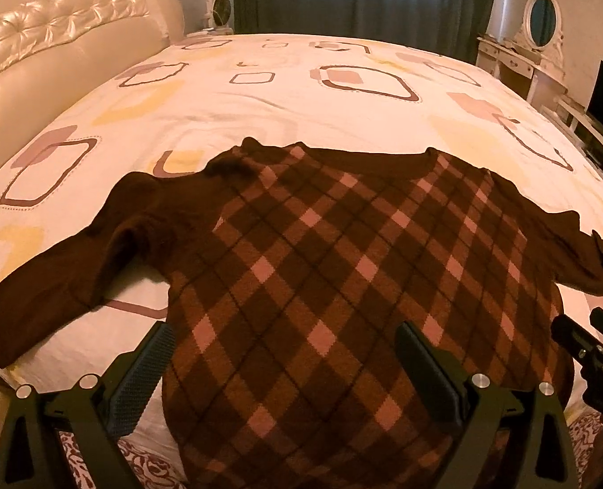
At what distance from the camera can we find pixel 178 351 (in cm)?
17.1

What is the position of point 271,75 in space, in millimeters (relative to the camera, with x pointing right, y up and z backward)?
(-68, 423, -582)

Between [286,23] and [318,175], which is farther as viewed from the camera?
[286,23]

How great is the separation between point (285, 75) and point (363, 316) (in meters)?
0.617

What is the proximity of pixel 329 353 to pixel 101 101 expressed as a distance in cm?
87.8

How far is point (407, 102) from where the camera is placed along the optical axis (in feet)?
1.638

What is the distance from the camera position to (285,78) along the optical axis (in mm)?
564

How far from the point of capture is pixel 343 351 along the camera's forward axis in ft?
0.575

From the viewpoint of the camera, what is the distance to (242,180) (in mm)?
283

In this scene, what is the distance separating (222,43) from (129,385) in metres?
1.439

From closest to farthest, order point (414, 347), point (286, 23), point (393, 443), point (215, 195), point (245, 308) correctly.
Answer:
1. point (414, 347)
2. point (393, 443)
3. point (245, 308)
4. point (215, 195)
5. point (286, 23)

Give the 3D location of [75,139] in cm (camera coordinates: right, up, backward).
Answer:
(-49.9, 24.0, -41.7)

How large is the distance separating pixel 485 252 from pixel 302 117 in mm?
336

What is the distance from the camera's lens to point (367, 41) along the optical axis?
111.4cm

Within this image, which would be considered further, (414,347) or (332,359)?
(332,359)

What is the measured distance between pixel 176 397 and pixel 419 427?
0.550ft

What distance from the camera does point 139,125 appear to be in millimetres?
422

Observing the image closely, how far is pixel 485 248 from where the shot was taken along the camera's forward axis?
0.242 meters

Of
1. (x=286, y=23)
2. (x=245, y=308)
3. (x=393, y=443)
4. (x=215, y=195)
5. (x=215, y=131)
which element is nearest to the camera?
(x=393, y=443)

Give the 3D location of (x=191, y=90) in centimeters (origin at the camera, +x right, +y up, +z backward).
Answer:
(-25.6, 37.0, -53.4)

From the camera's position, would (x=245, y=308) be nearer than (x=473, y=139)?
Yes

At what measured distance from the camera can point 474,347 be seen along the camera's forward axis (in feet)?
0.575

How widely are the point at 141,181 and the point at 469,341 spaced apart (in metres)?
0.336
